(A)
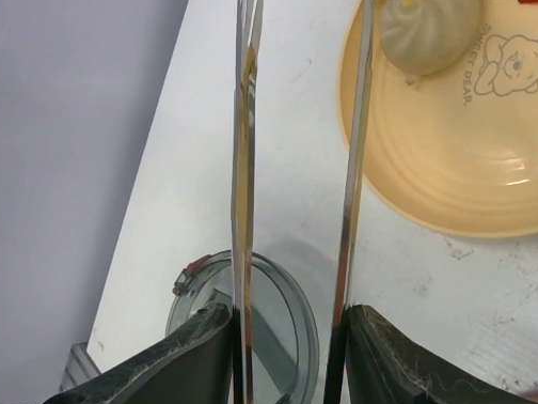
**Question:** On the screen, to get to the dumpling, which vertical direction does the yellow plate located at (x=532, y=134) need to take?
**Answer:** up

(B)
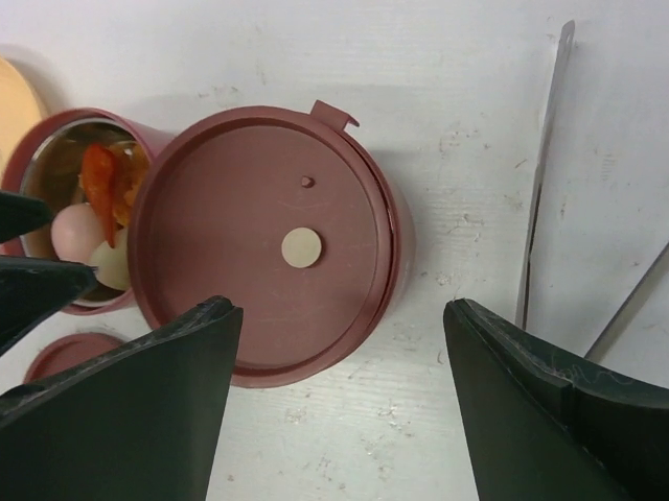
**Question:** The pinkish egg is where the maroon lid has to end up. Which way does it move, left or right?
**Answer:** left

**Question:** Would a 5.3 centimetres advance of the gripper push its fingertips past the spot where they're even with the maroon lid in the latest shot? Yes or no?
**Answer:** No

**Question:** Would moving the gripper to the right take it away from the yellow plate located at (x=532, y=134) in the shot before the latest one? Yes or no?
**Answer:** No

